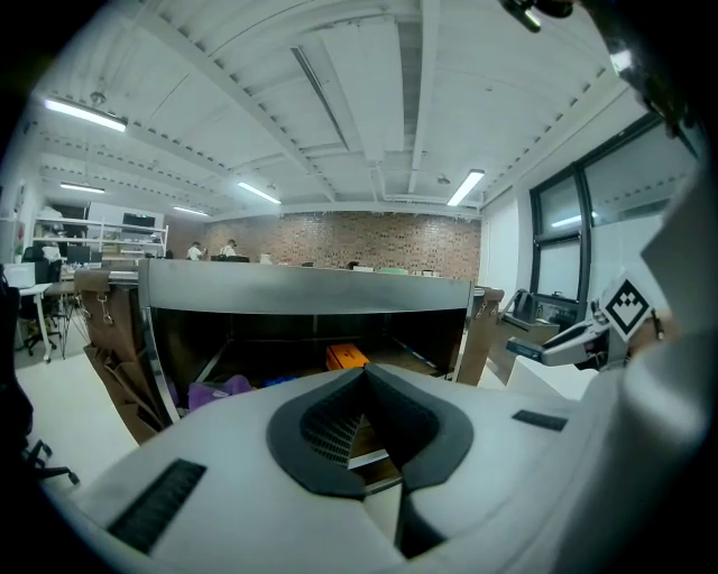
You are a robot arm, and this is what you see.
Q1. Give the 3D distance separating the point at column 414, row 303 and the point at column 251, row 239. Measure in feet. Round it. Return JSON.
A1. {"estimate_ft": 16}

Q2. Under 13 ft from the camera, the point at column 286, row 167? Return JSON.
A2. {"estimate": true}

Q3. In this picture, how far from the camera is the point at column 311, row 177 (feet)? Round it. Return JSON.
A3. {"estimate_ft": 9}

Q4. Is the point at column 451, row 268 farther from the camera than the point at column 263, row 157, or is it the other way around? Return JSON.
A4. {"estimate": "point at column 451, row 268"}

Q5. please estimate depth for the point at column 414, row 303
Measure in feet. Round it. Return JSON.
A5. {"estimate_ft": 1}

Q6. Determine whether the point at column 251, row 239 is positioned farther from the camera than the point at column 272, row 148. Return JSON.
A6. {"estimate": true}

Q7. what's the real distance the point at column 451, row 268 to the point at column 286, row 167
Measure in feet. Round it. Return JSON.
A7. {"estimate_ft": 13}

